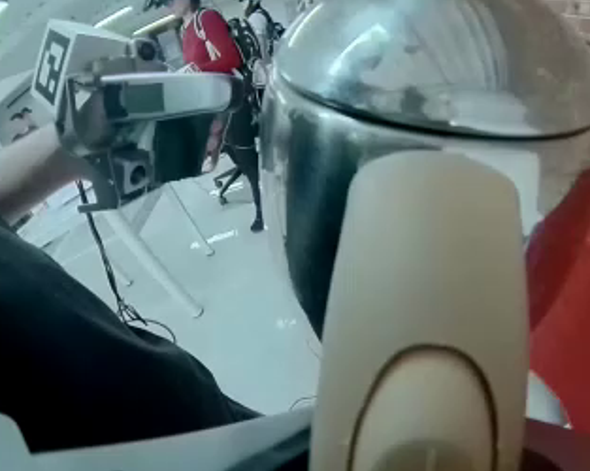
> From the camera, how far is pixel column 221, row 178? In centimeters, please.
I'd say 264 centimeters.
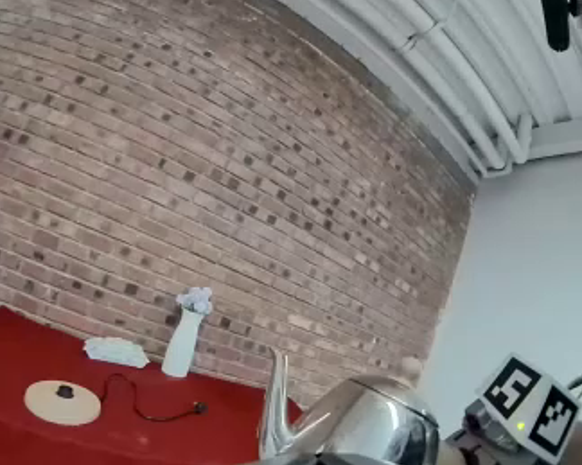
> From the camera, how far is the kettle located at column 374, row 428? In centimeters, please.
I'd say 16 centimeters.
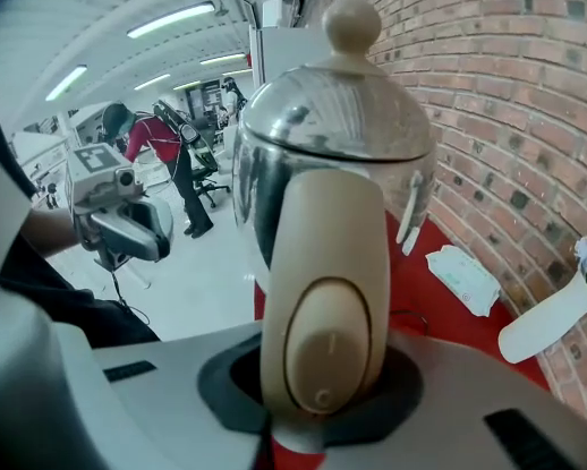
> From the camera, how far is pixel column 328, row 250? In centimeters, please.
I'd say 6 centimeters.
